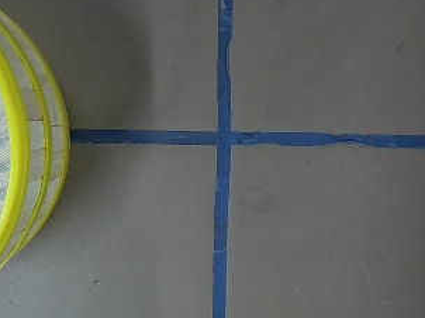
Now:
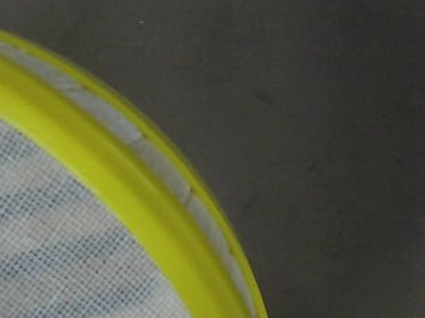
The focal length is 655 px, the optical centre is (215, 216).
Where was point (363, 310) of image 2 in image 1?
out of view
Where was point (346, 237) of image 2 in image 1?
out of view
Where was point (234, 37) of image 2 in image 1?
out of view
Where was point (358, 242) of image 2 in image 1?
out of view
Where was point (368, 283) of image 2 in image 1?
out of view
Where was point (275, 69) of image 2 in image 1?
out of view
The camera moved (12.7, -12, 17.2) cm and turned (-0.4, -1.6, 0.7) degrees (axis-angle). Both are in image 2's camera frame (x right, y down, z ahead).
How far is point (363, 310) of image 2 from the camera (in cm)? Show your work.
Match in image 1: out of view, so can't triangulate
Estimated depth ≈ 29.9 cm
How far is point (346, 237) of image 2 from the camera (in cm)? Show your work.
Match in image 1: out of view, so can't triangulate
Estimated depth ≈ 29.3 cm
